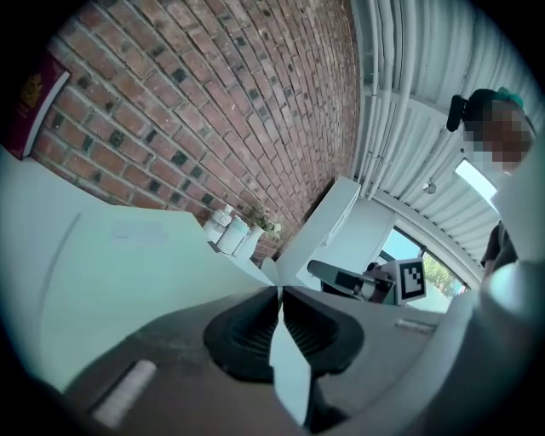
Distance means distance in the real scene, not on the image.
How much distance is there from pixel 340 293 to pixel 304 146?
31.24 inches

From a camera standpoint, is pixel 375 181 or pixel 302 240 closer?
pixel 302 240

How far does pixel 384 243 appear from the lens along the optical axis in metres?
1.752

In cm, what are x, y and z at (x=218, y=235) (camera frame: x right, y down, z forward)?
(-22.4, 5.6, 47.3)

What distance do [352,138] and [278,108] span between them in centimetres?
119.3

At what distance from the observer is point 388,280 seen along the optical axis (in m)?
0.139

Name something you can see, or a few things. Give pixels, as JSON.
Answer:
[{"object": "cover", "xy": [128, 255]}]

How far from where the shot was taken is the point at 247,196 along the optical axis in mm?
630

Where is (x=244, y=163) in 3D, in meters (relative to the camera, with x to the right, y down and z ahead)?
(-0.134, -0.249, 0.513)

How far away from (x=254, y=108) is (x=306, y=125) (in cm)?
36.4

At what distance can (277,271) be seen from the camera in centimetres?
117.9

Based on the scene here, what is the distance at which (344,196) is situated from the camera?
1200 mm

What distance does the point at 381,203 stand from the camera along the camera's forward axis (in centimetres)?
198.5

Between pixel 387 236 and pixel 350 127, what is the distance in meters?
1.820

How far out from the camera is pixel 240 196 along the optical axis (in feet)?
1.959

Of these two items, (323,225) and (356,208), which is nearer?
(323,225)

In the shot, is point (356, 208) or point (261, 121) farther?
point (356, 208)

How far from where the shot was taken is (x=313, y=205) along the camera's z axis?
1349 millimetres
